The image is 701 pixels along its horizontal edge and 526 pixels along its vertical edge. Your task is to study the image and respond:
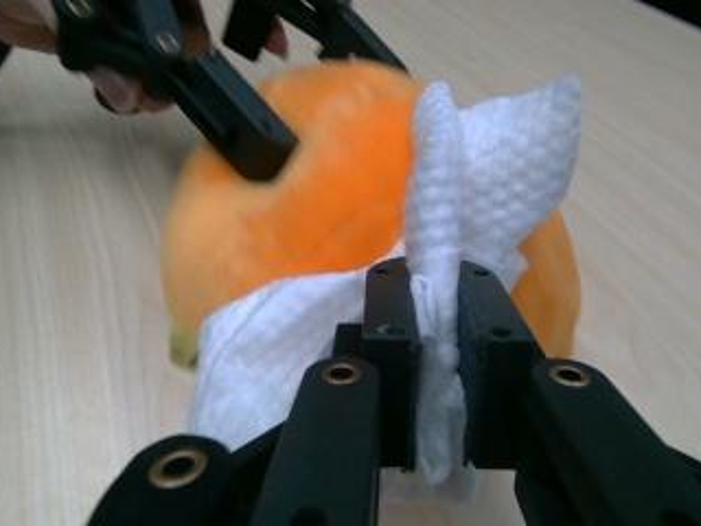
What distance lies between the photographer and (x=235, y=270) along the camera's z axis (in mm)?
132

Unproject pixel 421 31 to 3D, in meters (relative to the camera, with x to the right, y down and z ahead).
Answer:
(0.061, -0.197, 0.402)

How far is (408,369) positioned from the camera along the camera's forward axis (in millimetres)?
70

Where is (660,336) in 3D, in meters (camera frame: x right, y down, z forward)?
(0.134, 0.032, 0.198)

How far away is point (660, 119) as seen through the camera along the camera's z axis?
1.056 feet

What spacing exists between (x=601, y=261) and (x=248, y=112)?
0.598 feet

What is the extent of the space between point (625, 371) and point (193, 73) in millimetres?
190

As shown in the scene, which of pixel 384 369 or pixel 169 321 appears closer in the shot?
pixel 384 369

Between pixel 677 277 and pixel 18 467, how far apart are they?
0.279 m

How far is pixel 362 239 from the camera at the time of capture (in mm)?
115

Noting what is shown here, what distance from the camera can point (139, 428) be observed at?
0.167 meters

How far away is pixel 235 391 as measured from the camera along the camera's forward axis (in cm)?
8.6

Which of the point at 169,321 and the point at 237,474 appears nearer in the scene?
the point at 237,474

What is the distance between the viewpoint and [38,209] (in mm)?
238

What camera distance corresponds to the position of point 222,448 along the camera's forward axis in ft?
0.192

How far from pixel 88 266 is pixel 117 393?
6.7 centimetres

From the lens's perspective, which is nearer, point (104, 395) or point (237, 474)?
point (237, 474)
